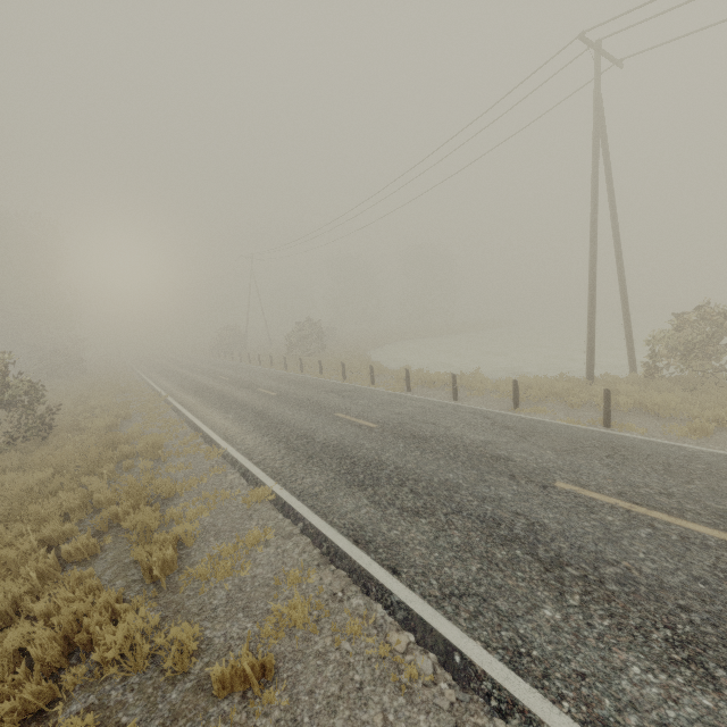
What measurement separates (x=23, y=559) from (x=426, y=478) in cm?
679

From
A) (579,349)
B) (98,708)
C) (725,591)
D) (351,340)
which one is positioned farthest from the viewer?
(351,340)

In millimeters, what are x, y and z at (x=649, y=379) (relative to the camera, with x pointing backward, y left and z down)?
(-12273, -9646, 556)

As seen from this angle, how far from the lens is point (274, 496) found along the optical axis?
7305 mm

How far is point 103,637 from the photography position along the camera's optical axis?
4.15 m

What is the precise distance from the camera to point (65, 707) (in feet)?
12.0

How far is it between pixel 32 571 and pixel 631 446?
1113cm

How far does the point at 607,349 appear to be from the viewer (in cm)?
2562

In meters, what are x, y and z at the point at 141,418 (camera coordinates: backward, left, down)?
(-15.61, 9.54, 2.37)

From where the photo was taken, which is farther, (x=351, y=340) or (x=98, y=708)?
(x=351, y=340)

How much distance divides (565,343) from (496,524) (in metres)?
29.5

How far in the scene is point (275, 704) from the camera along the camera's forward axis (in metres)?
3.47

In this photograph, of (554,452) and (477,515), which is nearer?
(477,515)

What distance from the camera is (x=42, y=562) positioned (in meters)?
5.65

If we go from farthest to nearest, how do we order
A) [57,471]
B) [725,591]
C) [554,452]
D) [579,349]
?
[579,349], [57,471], [554,452], [725,591]

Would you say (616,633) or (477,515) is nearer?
(616,633)

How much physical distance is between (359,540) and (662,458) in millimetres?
6252

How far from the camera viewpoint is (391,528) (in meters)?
5.74

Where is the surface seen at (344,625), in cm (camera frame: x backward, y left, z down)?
(-428, 22, 308)

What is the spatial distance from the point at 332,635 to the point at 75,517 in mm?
6228

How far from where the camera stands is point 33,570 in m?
5.51
